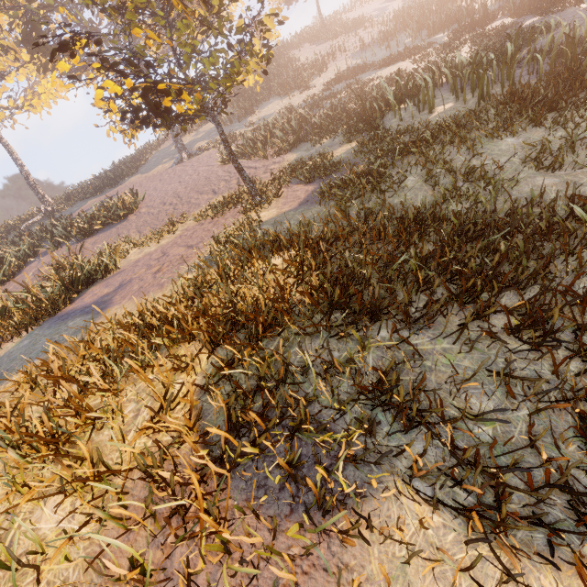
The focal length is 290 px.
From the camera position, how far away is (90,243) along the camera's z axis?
13.6 metres

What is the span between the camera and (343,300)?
10.9ft

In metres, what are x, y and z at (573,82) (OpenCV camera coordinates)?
(5.88, -4.44, 6.16)

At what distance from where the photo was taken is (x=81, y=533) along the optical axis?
214 centimetres

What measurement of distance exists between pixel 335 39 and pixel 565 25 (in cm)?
3333

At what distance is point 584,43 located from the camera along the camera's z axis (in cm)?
789

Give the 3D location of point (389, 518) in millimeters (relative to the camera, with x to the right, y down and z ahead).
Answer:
(657, 1543, 2012)

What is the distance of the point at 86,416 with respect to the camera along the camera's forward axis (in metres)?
3.09

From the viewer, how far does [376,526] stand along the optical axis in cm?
199

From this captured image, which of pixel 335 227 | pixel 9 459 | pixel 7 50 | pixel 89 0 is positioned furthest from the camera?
pixel 7 50

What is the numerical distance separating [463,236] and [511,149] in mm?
3653

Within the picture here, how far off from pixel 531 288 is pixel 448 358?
1454 millimetres

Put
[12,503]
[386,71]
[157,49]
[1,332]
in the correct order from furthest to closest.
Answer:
[386,71]
[1,332]
[157,49]
[12,503]

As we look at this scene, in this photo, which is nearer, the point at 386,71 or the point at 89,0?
the point at 89,0

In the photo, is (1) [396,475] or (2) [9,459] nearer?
(1) [396,475]

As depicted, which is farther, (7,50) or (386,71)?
(7,50)

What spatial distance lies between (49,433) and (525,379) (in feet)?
14.0

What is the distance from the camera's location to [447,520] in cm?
197

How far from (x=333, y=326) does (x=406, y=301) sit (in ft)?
2.66

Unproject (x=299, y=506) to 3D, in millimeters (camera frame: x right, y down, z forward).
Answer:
(43, 1544, 2125)

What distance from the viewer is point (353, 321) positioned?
3.09 metres

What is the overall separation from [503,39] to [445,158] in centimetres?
1204

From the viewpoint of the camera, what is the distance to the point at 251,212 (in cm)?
894
